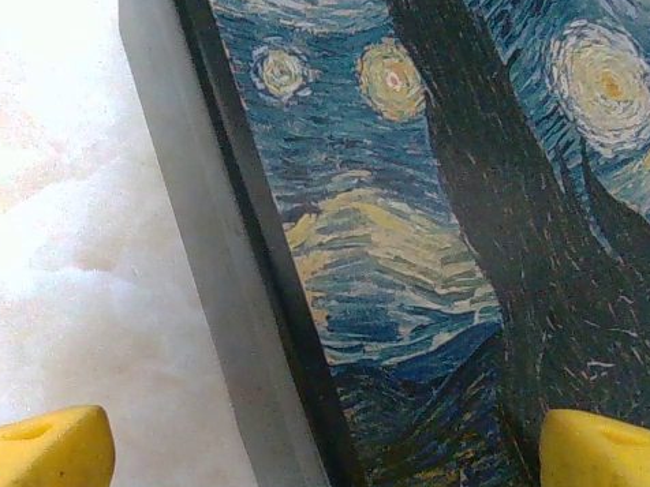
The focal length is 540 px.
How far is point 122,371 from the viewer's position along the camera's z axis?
153mm

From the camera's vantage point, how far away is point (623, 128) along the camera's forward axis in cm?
12.2

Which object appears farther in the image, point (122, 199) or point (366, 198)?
point (122, 199)

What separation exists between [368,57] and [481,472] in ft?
0.254

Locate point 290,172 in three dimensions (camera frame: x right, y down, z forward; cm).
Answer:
(-0.6, -1.2, 9.0)

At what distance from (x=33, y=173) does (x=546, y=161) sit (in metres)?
0.138

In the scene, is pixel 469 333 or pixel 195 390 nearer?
pixel 469 333

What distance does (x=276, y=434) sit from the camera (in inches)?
4.52

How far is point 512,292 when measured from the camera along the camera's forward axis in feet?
0.339

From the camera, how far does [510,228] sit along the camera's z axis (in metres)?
0.106

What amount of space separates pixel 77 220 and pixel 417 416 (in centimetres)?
11.5

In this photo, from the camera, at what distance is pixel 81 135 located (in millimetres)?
161

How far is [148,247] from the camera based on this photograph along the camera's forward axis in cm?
16.2

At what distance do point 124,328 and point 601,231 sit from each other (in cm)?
12.7

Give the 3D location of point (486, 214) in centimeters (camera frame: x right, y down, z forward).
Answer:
(3.1, -0.6, 10.4)

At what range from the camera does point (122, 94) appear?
0.167 meters

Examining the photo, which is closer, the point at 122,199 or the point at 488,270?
the point at 488,270

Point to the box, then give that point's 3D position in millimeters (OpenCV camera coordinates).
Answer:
[464,182], at (27, -12, 103)
